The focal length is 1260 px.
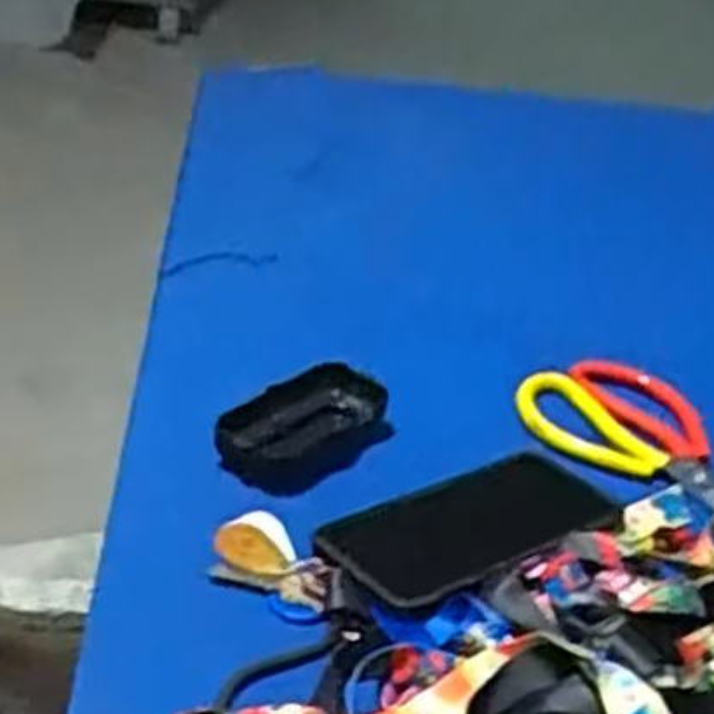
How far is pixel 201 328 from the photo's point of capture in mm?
1057

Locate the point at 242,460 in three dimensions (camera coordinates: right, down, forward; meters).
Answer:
(-0.062, 0.057, 0.682)

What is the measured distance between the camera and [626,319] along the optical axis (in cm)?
125.4

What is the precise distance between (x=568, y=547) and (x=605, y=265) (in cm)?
67.7

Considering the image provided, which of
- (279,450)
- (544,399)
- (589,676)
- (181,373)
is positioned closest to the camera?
(589,676)

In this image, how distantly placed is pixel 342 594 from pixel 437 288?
69.1cm

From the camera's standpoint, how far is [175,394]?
3.482ft

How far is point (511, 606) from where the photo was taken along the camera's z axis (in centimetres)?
59.0

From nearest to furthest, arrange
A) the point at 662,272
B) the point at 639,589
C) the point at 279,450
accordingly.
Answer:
the point at 639,589 → the point at 279,450 → the point at 662,272

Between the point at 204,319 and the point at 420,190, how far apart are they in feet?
0.896

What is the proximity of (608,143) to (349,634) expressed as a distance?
70.7cm

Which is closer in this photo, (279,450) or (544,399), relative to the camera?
(279,450)

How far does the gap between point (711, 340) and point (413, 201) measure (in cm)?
31.8

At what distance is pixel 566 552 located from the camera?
60.2 centimetres

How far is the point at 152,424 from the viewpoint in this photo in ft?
3.456

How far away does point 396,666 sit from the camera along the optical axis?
0.536 meters

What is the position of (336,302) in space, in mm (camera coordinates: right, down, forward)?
(-19, -50, 1165)

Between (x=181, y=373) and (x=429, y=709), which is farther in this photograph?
(x=181, y=373)

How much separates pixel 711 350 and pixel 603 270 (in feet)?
0.423

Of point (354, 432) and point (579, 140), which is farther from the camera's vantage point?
point (579, 140)

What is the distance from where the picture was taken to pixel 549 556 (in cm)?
60.8

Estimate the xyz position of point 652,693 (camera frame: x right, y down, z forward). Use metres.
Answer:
(0.113, 0.130, 0.483)

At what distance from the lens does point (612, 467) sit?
0.745 m
